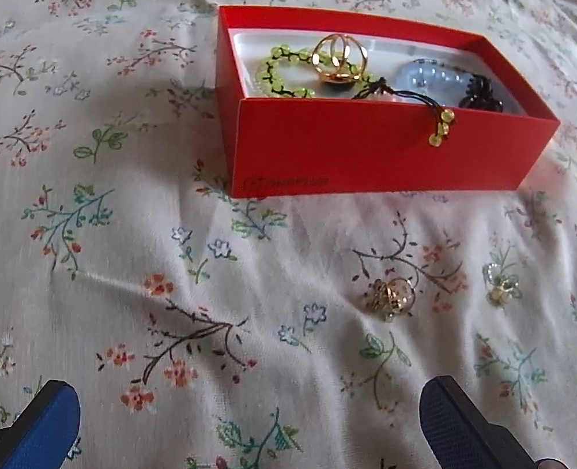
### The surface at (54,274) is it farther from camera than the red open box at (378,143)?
no

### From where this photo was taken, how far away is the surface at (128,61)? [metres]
0.233 metres

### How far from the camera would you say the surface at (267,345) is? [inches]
5.9 inches

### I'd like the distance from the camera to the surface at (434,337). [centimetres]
16.3 centimetres

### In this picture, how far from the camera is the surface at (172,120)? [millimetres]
207 millimetres

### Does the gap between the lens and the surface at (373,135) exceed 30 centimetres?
no

